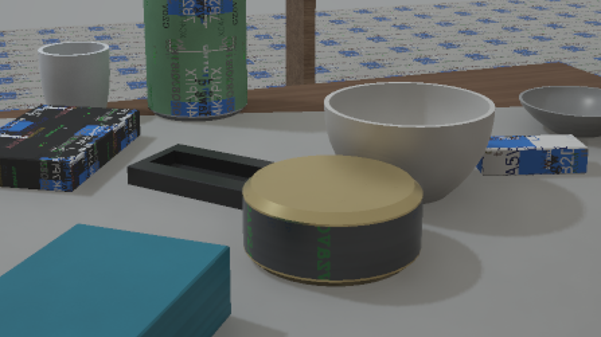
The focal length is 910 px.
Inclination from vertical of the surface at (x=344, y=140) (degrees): 11°
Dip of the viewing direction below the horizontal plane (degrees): 20°
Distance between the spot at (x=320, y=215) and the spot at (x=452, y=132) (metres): 0.10 metres
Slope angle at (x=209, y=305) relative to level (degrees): 90°
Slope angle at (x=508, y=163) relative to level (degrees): 90°
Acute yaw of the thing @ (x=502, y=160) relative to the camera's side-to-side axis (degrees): 5°
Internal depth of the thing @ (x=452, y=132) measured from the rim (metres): 0.05 metres
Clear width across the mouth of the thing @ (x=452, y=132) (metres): 0.09 metres
